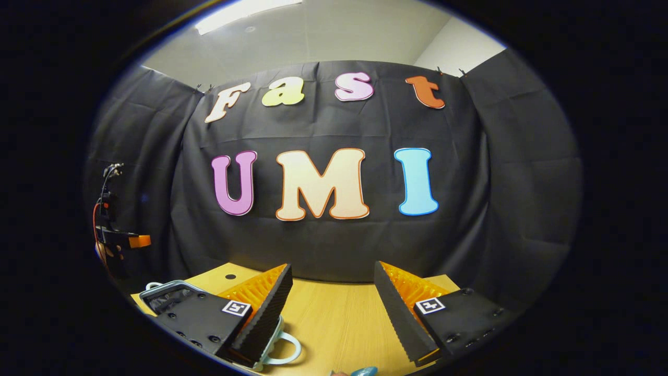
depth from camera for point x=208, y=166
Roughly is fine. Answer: 70 cm
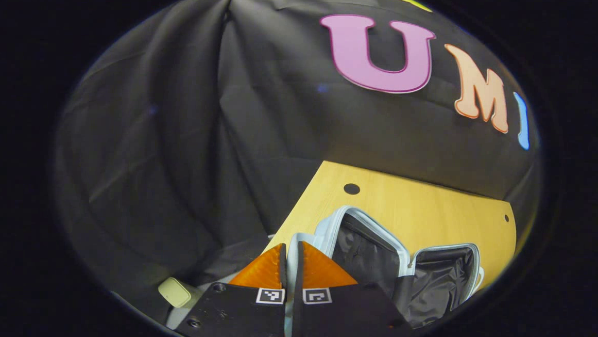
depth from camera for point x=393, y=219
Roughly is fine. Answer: 38 cm
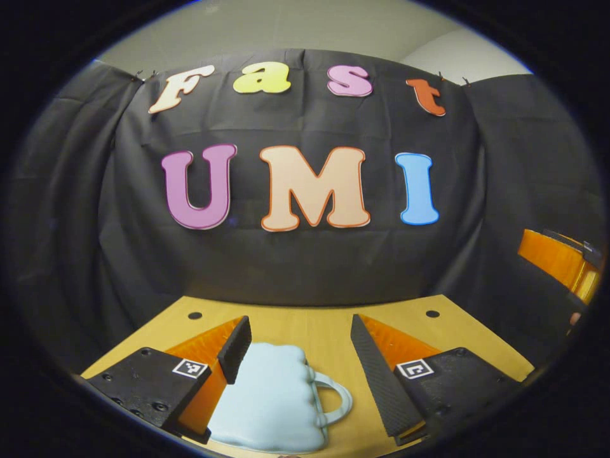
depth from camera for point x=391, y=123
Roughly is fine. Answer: 58 cm
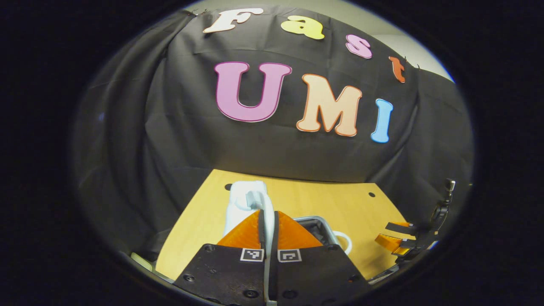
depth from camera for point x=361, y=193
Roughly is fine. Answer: 65 cm
